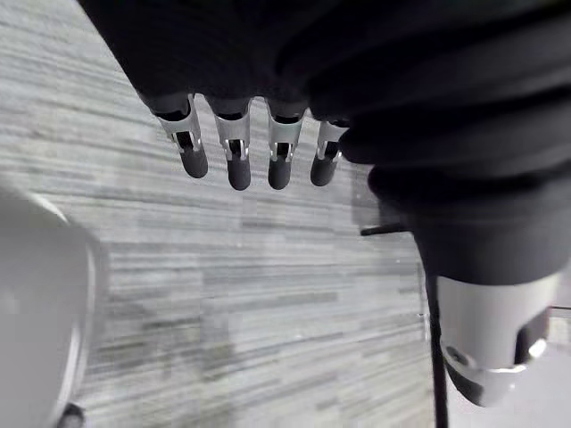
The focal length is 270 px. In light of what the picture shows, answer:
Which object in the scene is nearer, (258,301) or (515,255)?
(515,255)

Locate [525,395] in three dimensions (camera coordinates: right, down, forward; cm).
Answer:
(80.6, 60.2, 93.2)

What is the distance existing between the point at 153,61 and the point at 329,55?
55 mm

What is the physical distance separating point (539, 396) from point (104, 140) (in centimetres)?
145.6

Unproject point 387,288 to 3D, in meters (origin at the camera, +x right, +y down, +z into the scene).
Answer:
(0.332, 0.232, 0.951)

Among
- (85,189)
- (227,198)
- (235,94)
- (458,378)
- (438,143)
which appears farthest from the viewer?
(227,198)

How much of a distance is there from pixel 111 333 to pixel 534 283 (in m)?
0.614

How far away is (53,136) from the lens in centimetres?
48.2

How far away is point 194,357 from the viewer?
581 mm

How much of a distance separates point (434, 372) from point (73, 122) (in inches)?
52.95

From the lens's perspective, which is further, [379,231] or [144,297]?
[379,231]

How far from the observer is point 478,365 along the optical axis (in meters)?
0.105

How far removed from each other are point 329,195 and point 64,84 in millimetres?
662

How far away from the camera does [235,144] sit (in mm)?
168

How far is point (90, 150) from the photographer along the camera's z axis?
0.510 metres

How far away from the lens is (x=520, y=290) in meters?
0.084

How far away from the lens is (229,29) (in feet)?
0.207

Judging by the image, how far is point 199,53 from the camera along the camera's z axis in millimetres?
74

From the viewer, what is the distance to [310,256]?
2.556 feet

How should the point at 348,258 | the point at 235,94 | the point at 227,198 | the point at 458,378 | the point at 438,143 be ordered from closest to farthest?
the point at 438,143 → the point at 235,94 → the point at 458,378 → the point at 227,198 → the point at 348,258

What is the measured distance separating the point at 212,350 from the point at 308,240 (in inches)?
14.52

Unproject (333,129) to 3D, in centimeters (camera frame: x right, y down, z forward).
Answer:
(2.5, -5.7, 16.6)

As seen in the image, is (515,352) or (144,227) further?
(144,227)
